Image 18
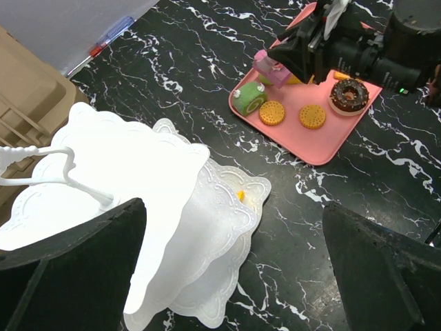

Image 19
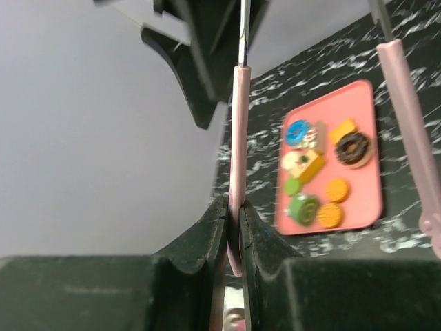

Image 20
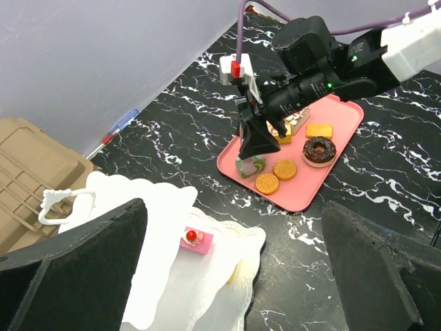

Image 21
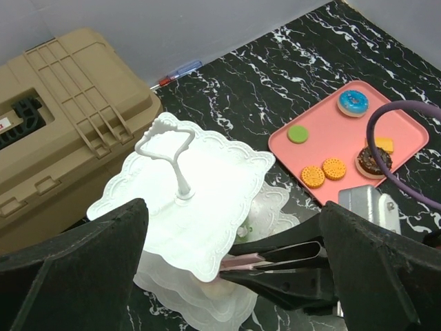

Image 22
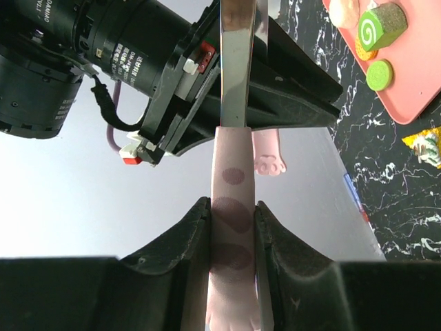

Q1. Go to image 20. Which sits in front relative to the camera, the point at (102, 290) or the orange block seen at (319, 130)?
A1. The point at (102, 290), I think.

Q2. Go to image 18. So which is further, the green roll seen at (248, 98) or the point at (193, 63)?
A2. The point at (193, 63) is the farther one.

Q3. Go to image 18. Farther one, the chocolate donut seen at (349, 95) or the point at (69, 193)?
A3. I'd go with the chocolate donut seen at (349, 95).

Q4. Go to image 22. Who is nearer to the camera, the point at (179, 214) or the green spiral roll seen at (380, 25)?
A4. The green spiral roll seen at (380, 25) is closer to the camera.

